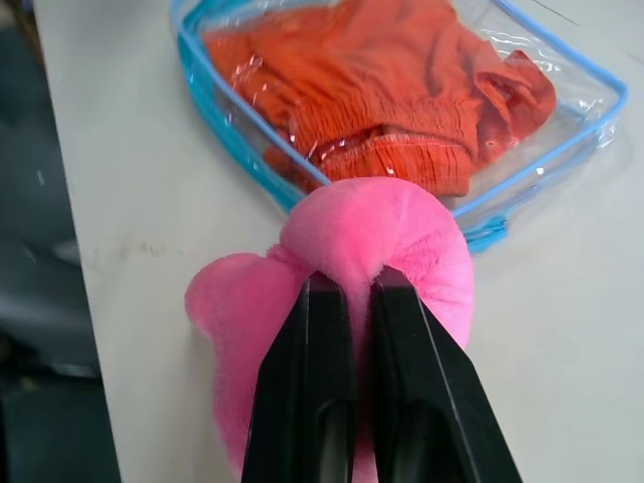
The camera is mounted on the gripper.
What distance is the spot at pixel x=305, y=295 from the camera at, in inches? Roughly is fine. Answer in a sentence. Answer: The spot at pixel x=305, y=295 lies at roughly 3 in from the camera.
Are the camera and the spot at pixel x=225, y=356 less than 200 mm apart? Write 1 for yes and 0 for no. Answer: 1
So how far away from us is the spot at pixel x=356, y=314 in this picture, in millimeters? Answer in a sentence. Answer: The range from the camera to the spot at pixel x=356, y=314 is 76 mm.
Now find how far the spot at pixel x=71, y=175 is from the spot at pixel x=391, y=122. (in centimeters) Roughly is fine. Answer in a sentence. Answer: The Euclidean distance from the spot at pixel x=391, y=122 to the spot at pixel x=71, y=175 measures 20 cm.
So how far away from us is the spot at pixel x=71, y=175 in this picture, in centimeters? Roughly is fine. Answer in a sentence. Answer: The camera is separated from the spot at pixel x=71, y=175 by 25 cm.
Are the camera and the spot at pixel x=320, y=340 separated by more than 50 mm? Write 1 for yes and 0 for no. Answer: 1
